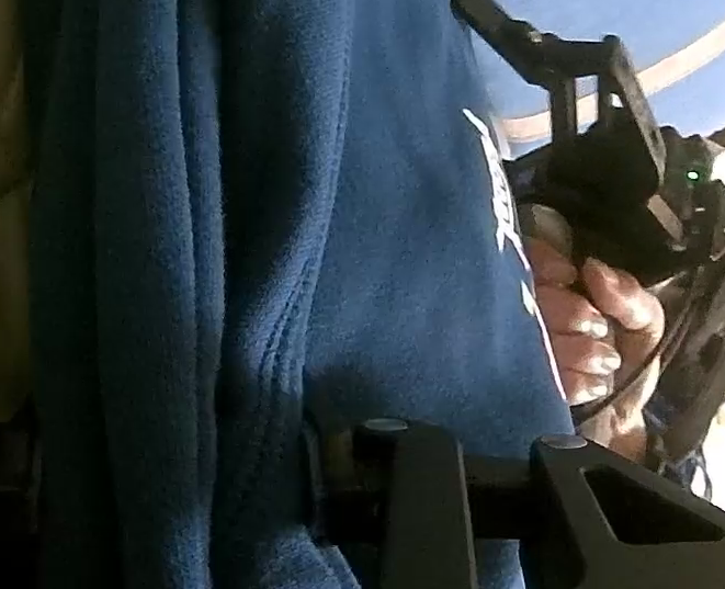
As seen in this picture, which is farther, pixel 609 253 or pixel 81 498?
pixel 609 253

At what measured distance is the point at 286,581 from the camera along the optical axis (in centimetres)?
11.1

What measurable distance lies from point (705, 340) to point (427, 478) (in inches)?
37.32

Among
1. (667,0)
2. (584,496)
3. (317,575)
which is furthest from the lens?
(667,0)

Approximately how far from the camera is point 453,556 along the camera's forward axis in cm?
7.6

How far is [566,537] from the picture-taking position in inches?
3.25

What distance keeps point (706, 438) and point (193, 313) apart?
960mm

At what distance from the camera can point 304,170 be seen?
12.2cm

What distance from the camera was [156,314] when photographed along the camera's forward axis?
100 millimetres

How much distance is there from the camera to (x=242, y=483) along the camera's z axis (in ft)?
0.356

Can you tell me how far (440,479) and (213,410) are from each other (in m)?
0.031

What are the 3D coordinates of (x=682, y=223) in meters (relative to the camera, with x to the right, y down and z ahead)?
(0.144, -0.028, 0.338)

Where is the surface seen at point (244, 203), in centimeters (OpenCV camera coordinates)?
(-1.8, -1.4, 12.1)

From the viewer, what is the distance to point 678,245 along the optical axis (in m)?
0.341

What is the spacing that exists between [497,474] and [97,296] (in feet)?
0.189

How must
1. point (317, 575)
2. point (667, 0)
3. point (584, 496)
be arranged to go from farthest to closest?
point (667, 0) > point (317, 575) > point (584, 496)

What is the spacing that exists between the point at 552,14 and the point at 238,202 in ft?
1.739

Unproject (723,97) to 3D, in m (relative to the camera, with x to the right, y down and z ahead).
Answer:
(0.387, -0.190, 0.766)

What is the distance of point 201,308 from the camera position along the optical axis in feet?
0.347

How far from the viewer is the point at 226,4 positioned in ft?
0.398

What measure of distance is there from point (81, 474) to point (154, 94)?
0.054 metres

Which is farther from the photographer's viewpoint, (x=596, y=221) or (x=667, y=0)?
(x=667, y=0)

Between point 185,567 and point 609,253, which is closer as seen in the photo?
point 185,567
